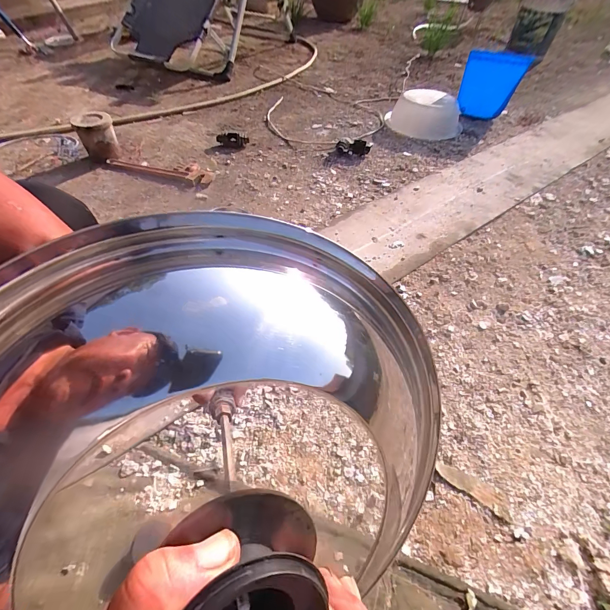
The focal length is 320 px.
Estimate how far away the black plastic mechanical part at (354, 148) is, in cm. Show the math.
Edges: (335, 144), (371, 148)
Physical size: about 13.9 cm
Apparent size = sqrt((371 - 335)^2 + (148 - 144)^2) = 36 px
Depth = focal length * physical size / apparent size = 320 * 13.9 / 36 = 123.6 cm
